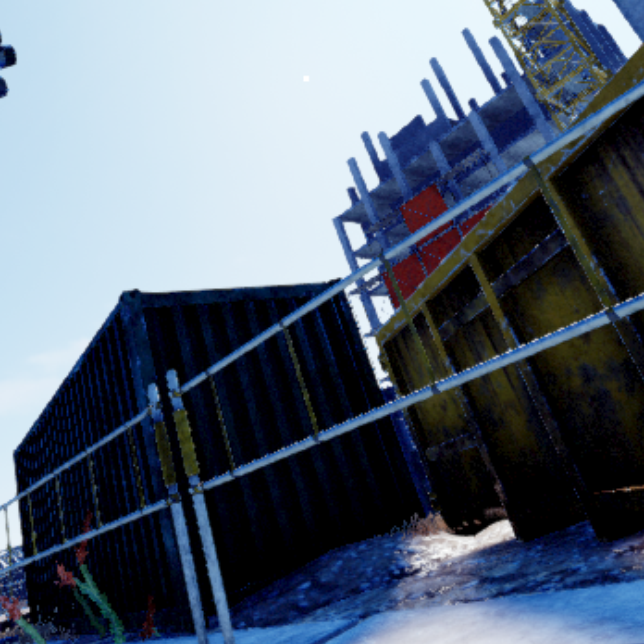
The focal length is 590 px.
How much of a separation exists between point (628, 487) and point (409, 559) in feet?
5.69

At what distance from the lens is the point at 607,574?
8.42 feet

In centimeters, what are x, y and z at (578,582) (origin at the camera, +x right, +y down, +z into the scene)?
(99, 100, 260)

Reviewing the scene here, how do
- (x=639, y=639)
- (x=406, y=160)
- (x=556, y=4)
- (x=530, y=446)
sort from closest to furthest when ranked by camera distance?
(x=639, y=639), (x=530, y=446), (x=556, y=4), (x=406, y=160)

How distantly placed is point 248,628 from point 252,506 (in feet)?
3.54

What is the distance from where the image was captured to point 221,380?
528cm

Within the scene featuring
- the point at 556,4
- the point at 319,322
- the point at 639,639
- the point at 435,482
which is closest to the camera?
the point at 639,639

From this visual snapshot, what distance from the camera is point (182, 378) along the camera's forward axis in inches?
201

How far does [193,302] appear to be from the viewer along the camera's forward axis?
5412 millimetres

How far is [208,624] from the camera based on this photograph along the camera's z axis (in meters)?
4.42

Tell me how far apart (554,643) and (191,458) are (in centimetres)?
184

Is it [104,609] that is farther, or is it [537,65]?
[537,65]

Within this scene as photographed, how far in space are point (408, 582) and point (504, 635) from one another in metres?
1.79

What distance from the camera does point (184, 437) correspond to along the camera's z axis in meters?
3.15

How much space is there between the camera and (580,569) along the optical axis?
9.18 ft

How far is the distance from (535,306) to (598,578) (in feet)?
4.21

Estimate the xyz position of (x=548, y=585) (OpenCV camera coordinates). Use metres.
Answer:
(0.92, 1.06, 2.72)

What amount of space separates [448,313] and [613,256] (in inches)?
59.8

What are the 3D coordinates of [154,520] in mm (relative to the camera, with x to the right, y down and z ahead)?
(-1347, 1535, 4809)

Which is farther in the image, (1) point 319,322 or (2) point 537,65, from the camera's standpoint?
(2) point 537,65

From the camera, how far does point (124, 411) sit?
5.23 metres

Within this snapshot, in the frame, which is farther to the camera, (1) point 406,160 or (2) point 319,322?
(1) point 406,160

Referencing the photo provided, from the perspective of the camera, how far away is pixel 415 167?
50.9 meters
